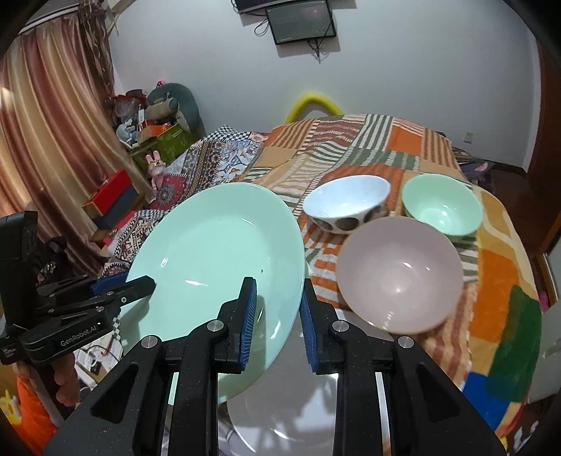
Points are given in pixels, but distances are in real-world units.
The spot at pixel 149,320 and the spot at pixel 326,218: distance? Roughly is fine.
24 cm

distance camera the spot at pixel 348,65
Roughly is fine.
105 cm

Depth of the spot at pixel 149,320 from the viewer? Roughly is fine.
15 cm

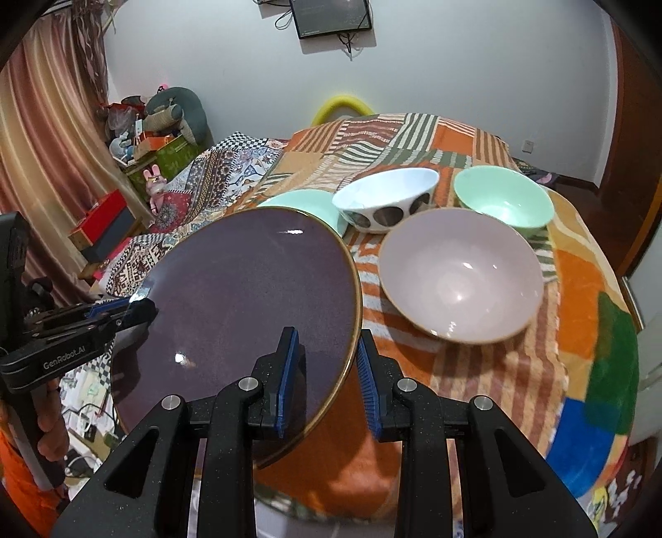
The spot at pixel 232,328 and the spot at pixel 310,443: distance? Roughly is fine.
12 cm

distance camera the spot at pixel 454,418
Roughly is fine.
6 cm

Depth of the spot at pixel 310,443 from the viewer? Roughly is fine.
18 cm

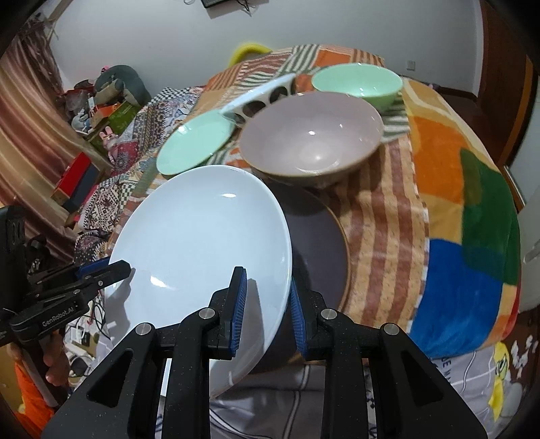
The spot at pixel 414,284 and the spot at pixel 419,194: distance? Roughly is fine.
9 cm

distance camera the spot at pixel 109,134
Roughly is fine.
80 cm

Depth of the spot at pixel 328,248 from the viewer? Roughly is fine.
17 cm

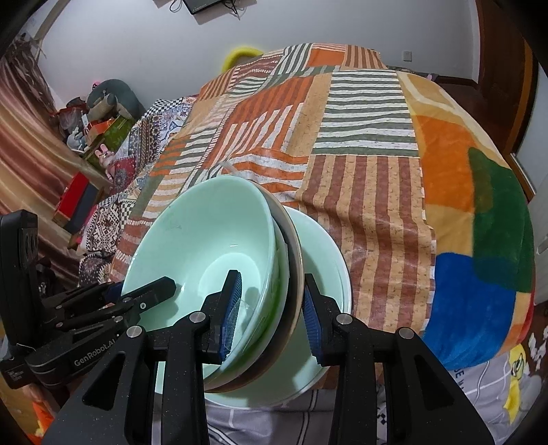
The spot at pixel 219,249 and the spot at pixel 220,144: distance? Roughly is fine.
26 cm

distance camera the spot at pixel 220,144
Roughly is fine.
36 cm

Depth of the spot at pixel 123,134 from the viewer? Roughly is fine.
123 cm

